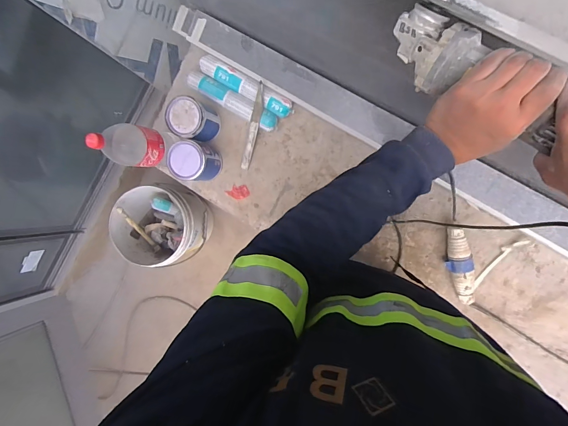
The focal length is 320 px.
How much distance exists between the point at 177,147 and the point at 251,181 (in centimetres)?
21.7

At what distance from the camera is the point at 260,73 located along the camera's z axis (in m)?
0.823

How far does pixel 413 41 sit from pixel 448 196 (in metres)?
0.536

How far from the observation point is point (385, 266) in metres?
0.849

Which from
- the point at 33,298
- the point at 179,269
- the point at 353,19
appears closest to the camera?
the point at 353,19

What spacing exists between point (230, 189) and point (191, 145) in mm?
183

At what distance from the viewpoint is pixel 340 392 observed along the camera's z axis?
0.700ft

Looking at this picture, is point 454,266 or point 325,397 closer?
point 325,397

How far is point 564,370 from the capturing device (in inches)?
30.78

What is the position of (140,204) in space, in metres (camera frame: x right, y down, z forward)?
(-0.585, -0.036, 1.295)

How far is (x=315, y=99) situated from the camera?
0.807m

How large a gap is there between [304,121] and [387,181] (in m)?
0.540

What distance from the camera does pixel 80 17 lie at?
2.544ft

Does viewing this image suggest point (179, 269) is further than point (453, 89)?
Yes

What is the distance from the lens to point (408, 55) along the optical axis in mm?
364

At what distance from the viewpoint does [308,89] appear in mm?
808

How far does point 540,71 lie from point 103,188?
4.602 feet

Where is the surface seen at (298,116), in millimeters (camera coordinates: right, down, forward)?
(38, -256, 842)

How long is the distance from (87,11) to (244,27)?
1.248 ft

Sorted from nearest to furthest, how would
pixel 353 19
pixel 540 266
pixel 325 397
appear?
pixel 325 397 → pixel 353 19 → pixel 540 266

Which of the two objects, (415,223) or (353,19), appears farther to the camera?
(415,223)

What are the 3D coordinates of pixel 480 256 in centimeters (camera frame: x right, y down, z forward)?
(49.4, 10.9, 79.9)

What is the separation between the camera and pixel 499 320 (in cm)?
80.7
